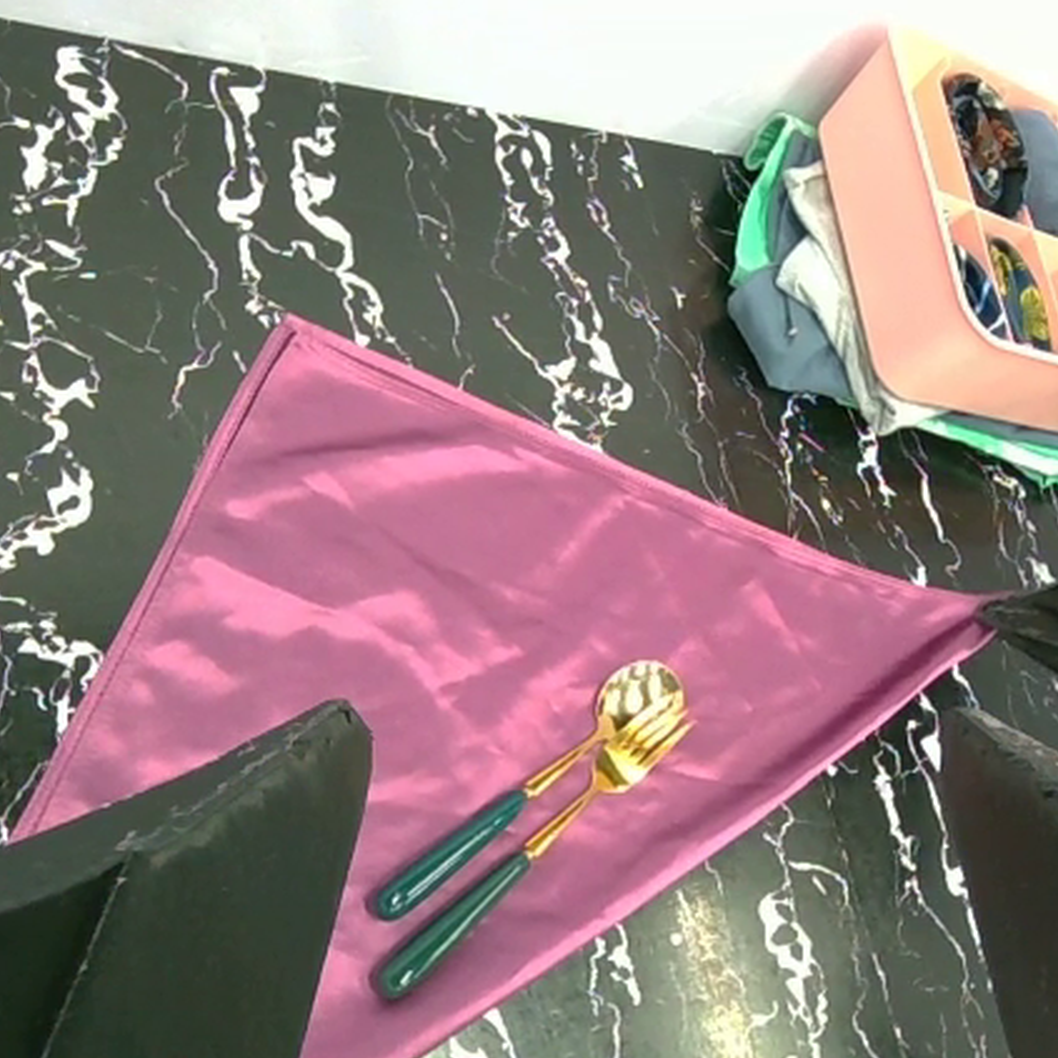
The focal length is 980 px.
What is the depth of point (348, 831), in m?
0.138
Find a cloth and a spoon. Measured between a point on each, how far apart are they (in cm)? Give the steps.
Cloth: pixel (393, 546), depth ≈ 47.0 cm
Spoon: pixel (644, 689), depth ≈ 50.1 cm
Offset in the image plane ≈ 13.9 cm
Depth offset = 50.1 − 47.0 = 3.1 cm
Distance = √(offset in the image plane² + depth offset²) = √(13.9² + 3.1²) = 14.2 cm
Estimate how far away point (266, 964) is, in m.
0.109
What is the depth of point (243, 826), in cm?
10.2
